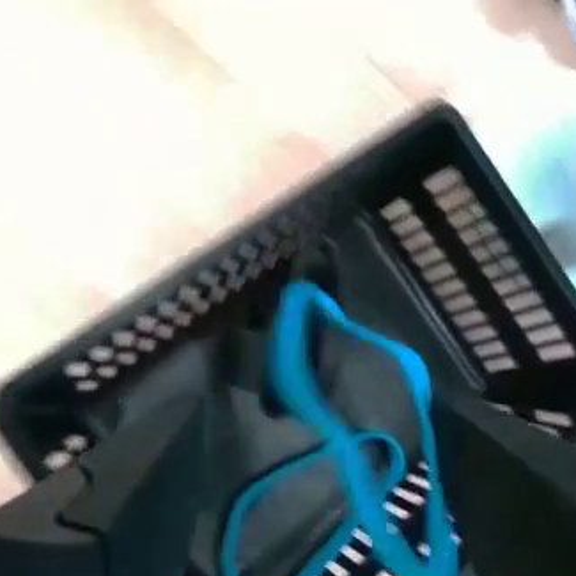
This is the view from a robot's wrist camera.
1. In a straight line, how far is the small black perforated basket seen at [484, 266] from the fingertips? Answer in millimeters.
Estimated at 112 mm.
